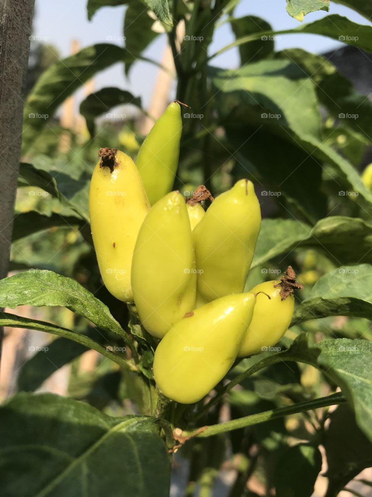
### What depth does the camera see the dried brown calyx @ (288, 283) at? A rough figure will do.
183 millimeters or so.

### Is it point (316, 182) or point (260, 314) that's closer to the camera?
Point (260, 314) is closest.

### Say which is more distant from the camera: point (260, 319) or point (288, 99).
Point (288, 99) is the more distant one.

